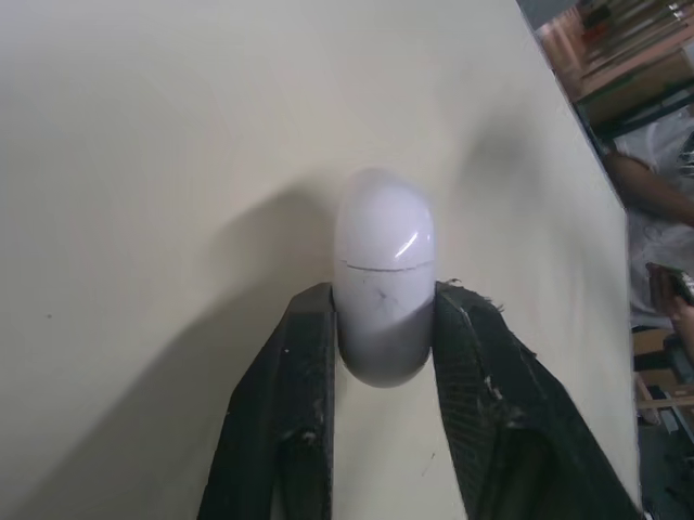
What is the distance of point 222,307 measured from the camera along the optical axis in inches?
4.40

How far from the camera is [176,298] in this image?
4.15 inches

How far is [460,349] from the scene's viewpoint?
0.239ft

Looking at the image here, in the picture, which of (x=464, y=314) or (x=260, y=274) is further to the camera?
(x=260, y=274)

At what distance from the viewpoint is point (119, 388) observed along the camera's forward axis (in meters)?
0.092

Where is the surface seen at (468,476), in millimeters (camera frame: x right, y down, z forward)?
(20, 35, 70)

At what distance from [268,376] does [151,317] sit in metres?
0.049

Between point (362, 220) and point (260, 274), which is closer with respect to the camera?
point (362, 220)

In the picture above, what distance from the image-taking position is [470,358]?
69 millimetres

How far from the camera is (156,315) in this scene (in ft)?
0.333

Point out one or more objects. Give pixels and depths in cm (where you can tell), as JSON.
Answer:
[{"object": "person", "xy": [651, 207]}, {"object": "pale table", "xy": [131, 164]}, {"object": "rounded white plastic earbud case", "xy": [383, 260], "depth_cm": 7.8}]

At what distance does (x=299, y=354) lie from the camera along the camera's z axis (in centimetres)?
6.8

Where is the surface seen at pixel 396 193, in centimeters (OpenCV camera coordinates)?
(1.0, -1.4, 8.4)

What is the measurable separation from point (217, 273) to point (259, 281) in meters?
0.012

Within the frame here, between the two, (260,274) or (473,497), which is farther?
(260,274)

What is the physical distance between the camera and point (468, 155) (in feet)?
0.875

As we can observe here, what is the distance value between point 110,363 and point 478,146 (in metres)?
0.256

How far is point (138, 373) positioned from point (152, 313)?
14mm
